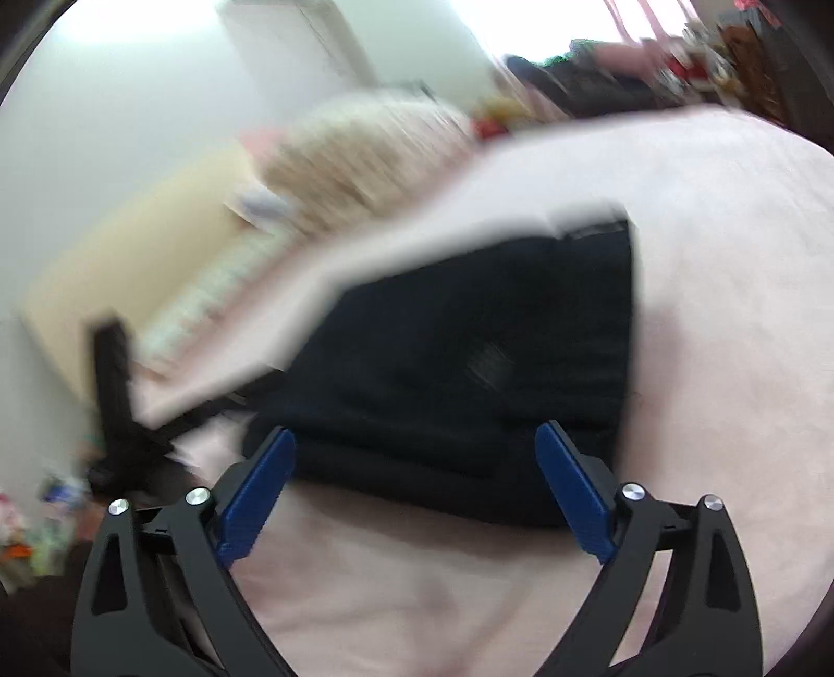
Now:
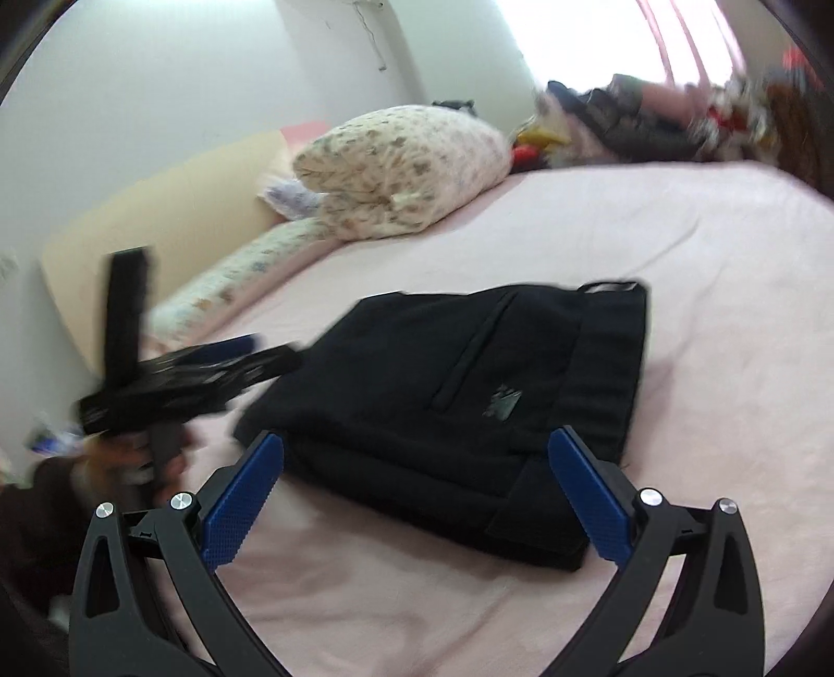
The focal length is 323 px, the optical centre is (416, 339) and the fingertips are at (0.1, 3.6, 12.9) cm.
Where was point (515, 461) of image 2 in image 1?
[510, 434]
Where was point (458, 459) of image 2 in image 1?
[452, 436]
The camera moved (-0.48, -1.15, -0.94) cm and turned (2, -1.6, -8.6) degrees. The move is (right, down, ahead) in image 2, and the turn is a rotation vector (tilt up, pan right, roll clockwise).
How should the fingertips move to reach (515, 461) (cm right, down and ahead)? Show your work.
In image 1: (510, 434)
Lens distortion: too large to triangulate
Estimated depth ≈ 15.0 cm
Right of the camera ≈ 5.0 cm
Down from the camera ≈ 6.2 cm
Offset = (right, down, depth) − fingertips = (5.0, 6.2, 15.0) − (0.1, 3.6, 12.9) = (4.9, 2.6, 2.1) cm
If I closed now, would that point be between the fingertips? no
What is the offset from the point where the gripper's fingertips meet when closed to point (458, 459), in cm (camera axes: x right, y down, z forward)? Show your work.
In image 1: (452, 436)
Lens distortion: too large to triangulate
Estimated depth ≈ 16.3 cm
Right of the camera ≈ 2.2 cm
Down from the camera ≈ 6.4 cm
Offset = (right, down, depth) − fingertips = (2.2, 6.4, 16.3) − (0.1, 3.6, 12.9) = (2.1, 2.8, 3.4) cm
If I closed now, would that point be between the fingertips? no
